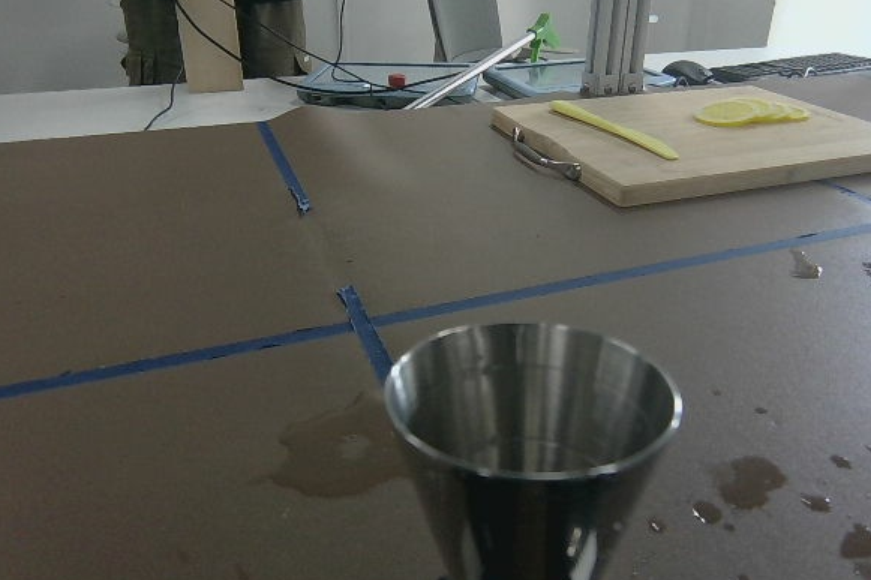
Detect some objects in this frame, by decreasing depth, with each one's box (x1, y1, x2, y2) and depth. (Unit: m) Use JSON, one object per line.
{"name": "green clamp", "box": [528, 13, 561, 61], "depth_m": 1.375}
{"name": "black computer mouse", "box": [663, 60, 714, 85], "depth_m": 1.344}
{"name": "yellow knife", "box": [550, 100, 679, 160], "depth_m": 0.661}

